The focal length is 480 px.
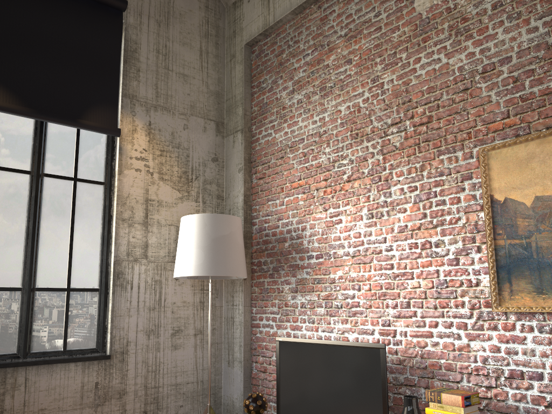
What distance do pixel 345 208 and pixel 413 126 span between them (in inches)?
35.4

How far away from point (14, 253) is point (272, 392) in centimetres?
266

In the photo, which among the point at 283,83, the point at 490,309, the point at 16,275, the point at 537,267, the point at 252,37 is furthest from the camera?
the point at 252,37

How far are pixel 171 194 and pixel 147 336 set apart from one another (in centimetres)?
147

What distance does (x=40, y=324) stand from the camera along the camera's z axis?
4.18m

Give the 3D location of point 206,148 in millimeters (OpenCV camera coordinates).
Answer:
(-789, -835, 5399)

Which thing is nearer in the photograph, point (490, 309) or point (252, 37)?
point (490, 309)

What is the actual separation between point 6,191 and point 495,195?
12.8 ft

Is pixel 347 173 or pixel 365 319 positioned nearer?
pixel 365 319

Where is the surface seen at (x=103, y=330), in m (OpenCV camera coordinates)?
(-1.62, 1.01, 4.48)

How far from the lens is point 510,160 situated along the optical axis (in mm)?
3022

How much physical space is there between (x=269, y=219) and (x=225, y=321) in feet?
4.05

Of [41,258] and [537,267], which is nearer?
[537,267]

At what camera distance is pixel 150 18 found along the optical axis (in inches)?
204

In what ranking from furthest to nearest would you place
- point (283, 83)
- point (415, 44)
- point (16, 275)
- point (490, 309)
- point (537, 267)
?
point (283, 83)
point (16, 275)
point (415, 44)
point (490, 309)
point (537, 267)

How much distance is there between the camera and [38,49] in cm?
436

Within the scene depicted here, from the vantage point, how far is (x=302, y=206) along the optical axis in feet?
15.0

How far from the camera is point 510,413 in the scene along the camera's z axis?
2.90 metres

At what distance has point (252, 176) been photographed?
17.3 ft

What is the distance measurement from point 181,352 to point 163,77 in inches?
115

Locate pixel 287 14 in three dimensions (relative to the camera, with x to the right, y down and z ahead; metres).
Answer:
(0.11, -2.13, 4.89)

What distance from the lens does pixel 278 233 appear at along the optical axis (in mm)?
4815

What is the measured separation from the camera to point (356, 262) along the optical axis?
397 centimetres
